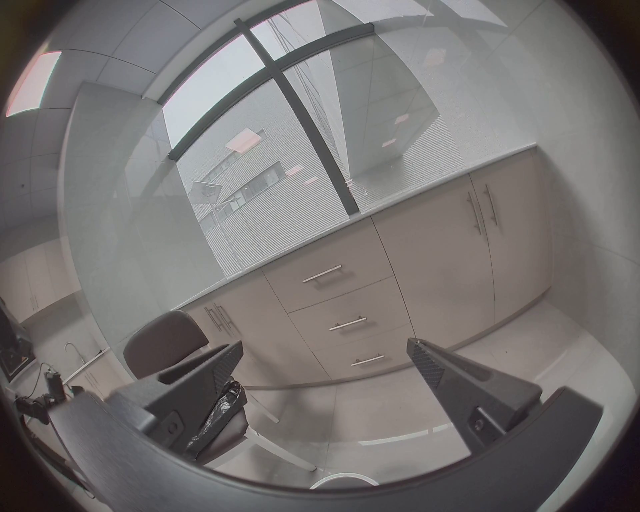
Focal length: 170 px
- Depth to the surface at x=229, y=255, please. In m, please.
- 1.302 m or so.
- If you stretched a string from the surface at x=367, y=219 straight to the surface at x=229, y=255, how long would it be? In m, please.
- They're about 1.182 m apart.
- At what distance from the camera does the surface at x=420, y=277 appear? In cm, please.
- 54.2 cm or so.
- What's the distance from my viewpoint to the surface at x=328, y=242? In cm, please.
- I'd say 57.4 cm.
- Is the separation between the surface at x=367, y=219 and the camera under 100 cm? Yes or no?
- Yes
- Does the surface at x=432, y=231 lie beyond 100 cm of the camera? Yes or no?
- No
